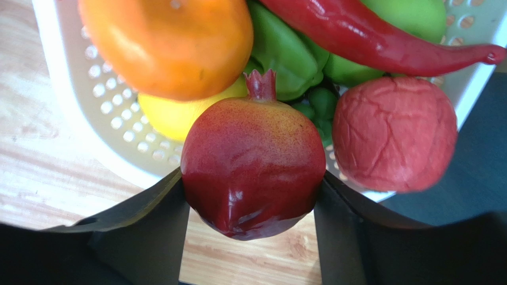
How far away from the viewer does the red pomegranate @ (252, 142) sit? 10.3 centimeters or so.
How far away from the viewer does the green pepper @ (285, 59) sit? 14.4 centimeters or so.
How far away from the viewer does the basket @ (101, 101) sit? 16.3 centimeters or so.
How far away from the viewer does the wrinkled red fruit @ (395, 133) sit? 12.2 centimeters or so.
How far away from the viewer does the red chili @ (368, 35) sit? 11.4 centimeters or so.
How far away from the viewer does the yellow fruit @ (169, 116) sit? 17.0 centimeters or so.
